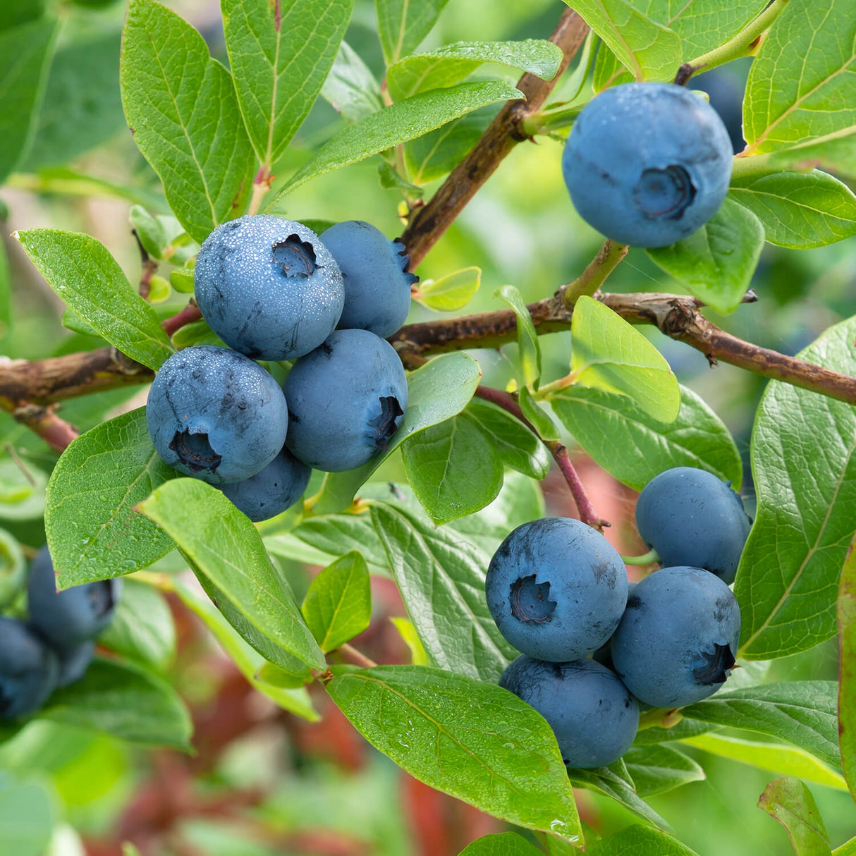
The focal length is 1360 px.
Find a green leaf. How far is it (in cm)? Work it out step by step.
Pixel: (463, 741)
Endpoints: (333, 669), (576, 810)
Span in the image = √((576 - 333)² + (810 - 669)²) = 281 px
Real span ≈ 3.0 cm
Distance from the camera = focal length · real span / span in the image = 1360 · 3.0 / 281 = 14.5 cm
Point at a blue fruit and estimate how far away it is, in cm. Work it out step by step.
Pixel: (647, 163)
Endpoints: (568, 187), (729, 139)
Span in the image = √((729 - 568)² + (187 - 139)²) = 168 px
Real span ≈ 1.6 cm
Distance from the camera = focal length · real span / span in the image = 1360 · 1.6 / 168 = 13.0 cm
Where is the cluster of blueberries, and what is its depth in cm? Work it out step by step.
Pixel: (619, 618)
Endpoints: (534, 705), (735, 495)
Span in the image = √((735 - 534)² + (705 - 495)²) = 291 px
Real span ≈ 3.3 cm
Distance from the camera = focal length · real span / span in the image = 1360 · 3.3 / 291 = 15.4 cm
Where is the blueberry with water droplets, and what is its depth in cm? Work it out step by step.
Pixel: (268, 286)
Endpoints: (205, 240), (328, 332)
Span in the image = √((328 - 205)² + (332 - 240)²) = 154 px
Real span ≈ 1.6 cm
Distance from the camera = focal length · real span / span in the image = 1360 · 1.6 / 154 = 14.1 cm
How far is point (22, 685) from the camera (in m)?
0.22
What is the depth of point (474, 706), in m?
0.15
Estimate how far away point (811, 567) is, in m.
0.17
